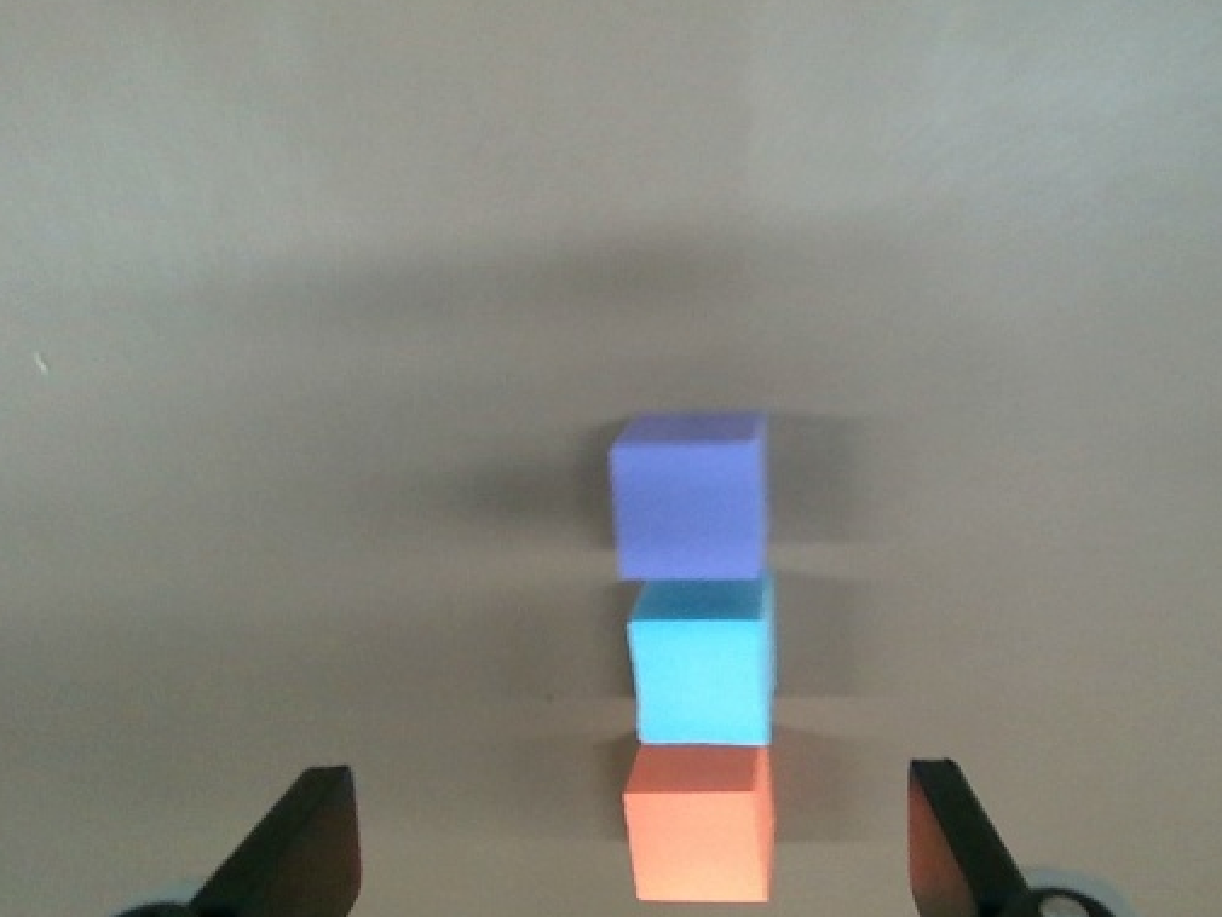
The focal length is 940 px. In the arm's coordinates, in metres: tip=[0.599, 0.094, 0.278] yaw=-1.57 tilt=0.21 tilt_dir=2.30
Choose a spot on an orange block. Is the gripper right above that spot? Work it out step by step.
Orange block: at (698, 802)
Spot straight below the gripper: (748, 450)
Offset right in the image ≈ -0.023 m
Offset up in the image ≈ -0.168 m
Image right, in the arm's axes = (cos(yaw), sin(yaw)) = (cos(-1.57), sin(-1.57)) = (0.001, -1.000)
Image up, in the arm's axes = (-sin(yaw), cos(yaw)) = (1.000, 0.001)
Move = offset right × image right + offset up × image up = -0.023 × (0.001, -1.000) + (-0.168) × (1.000, 0.001) = (-0.168, 0.023) m
Goal = tip + move = (0.599, 0.094) + (-0.168, 0.023) = (0.431, 0.117) m
Length of the move = √((-0.168)² + 0.023²) = 0.170 m
Lined up (within 0.02 m)? 0.170 ≥ 0.02, so no
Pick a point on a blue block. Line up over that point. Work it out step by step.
Blue block: at (686, 470)
Spot straight below the gripper: (748, 450)
Offset right in the image ≈ -0.026 m
Offset up in the image ≈ -0.009 m
Image right, in the arm's axes = (cos(yaw), sin(yaw)) = (cos(-1.57), sin(-1.57)) = (0.001, -1.000)
Image up, in the arm's axes = (-sin(yaw), cos(yaw)) = (1.000, 0.001)
Move = offset right × image right + offset up × image up = -0.026 × (0.001, -1.000) + (-0.009) × (1.000, 0.001) = (-0.009, 0.026) m
Goal = tip + move = (0.599, 0.094) + (-0.009, 0.026) = (0.590, 0.120) m
Length of the move = √((-0.009)² + 0.026²) = 0.028 m
Lined up before the move (within 0.02 m)? 0.028 ≥ 0.02, so no
